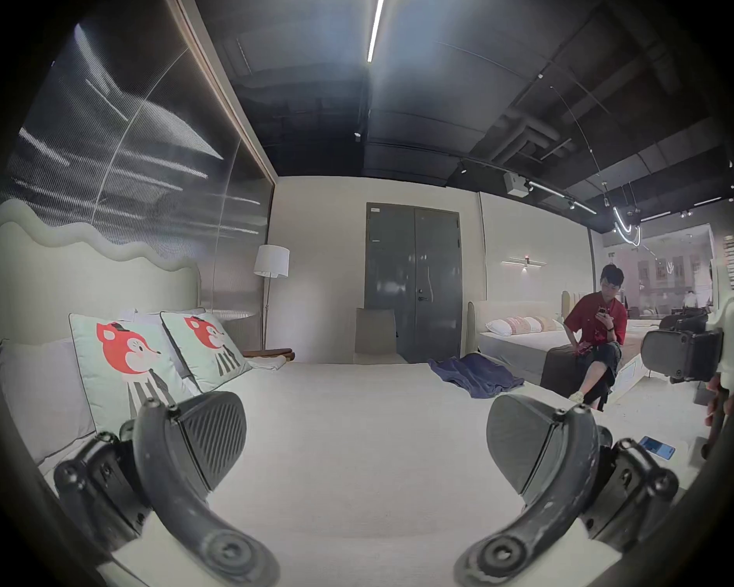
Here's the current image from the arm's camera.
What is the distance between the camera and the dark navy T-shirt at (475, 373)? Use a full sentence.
The dark navy T-shirt at (475, 373) lies at roughly 1.02 m from the camera.

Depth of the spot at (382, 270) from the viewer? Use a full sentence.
The image puts the spot at (382, 270) at a depth of 3.00 m.

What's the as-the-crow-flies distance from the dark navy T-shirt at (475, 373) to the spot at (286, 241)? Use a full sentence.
The 3D distance between the dark navy T-shirt at (475, 373) and the spot at (286, 241) comes to 2.74 m.

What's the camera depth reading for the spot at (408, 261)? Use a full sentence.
Along the camera's viewing axis, the spot at (408, 261) is 3.05 m out.

